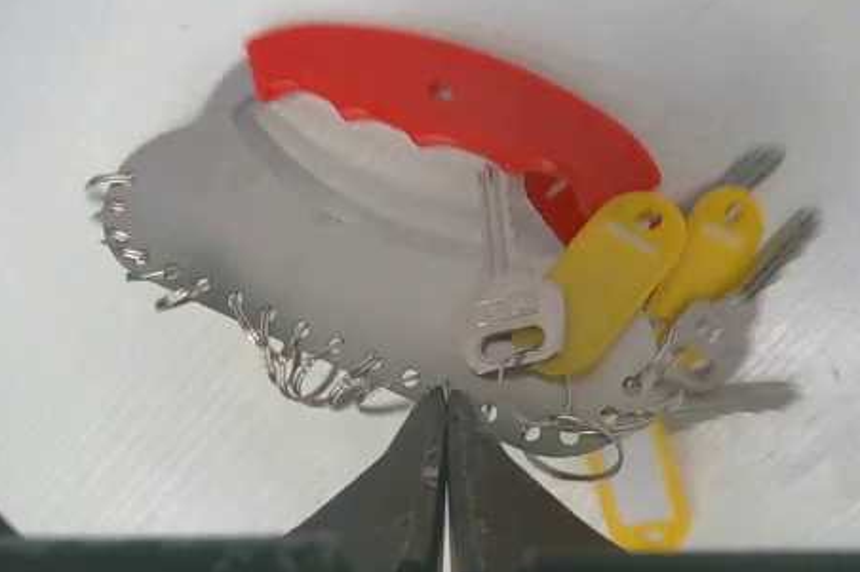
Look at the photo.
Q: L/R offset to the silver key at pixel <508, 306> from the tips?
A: right: 1.3 centimetres
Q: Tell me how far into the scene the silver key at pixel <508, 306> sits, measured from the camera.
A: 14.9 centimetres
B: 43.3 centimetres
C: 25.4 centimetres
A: A: 14.9 centimetres
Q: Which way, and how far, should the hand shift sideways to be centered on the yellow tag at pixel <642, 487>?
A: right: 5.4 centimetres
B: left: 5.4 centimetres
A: A: right: 5.4 centimetres
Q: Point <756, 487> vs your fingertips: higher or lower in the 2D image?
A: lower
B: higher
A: A: lower
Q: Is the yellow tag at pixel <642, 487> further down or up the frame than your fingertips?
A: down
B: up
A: A: down
